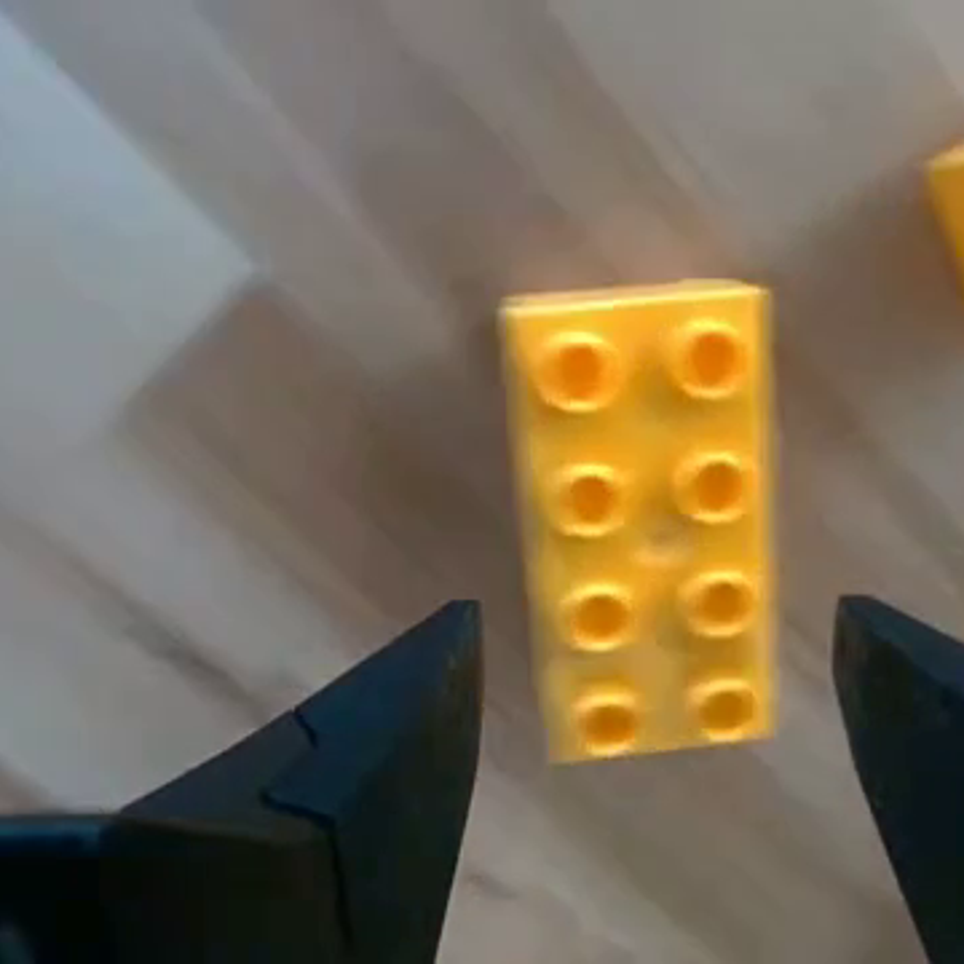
alignment move for the yellow brick near (646, 518)? left: 0.003 m and up: 0.014 m
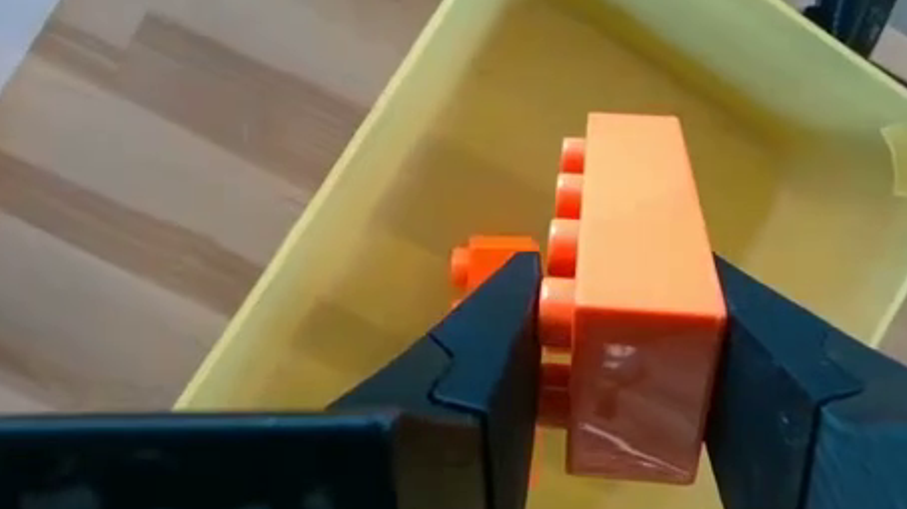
alignment move for the glossy yellow bin near (840, 126)? right: 0.071 m and up: 0.002 m
